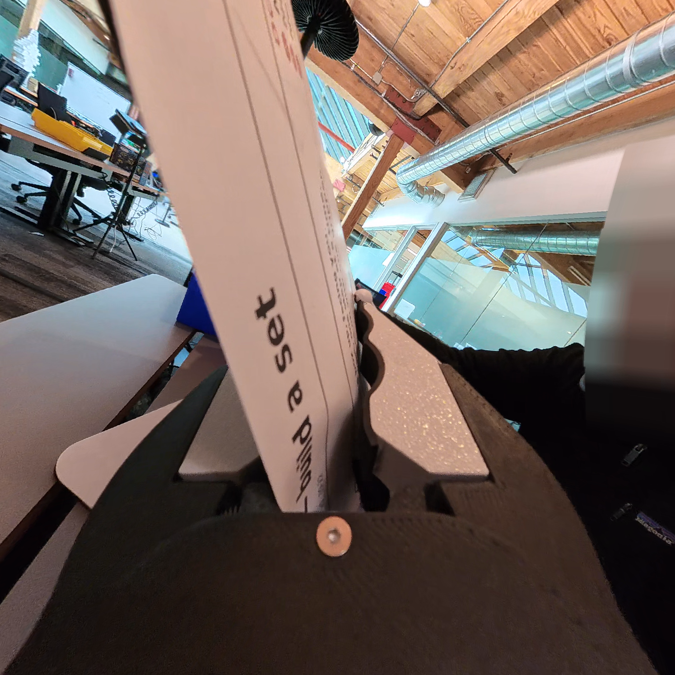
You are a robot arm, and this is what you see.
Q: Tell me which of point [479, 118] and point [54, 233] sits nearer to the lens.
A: Of point [54, 233] and point [479, 118], the one nearer the lens is point [54, 233].
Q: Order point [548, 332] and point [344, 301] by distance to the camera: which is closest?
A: Of the two, point [548, 332] and point [344, 301], the one nearest the camera is point [344, 301].
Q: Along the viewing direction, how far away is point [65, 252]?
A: The estimated depth of point [65, 252] from the camera is 2.21 metres.
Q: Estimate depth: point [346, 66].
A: The camera is separated from point [346, 66] by 3.48 metres.
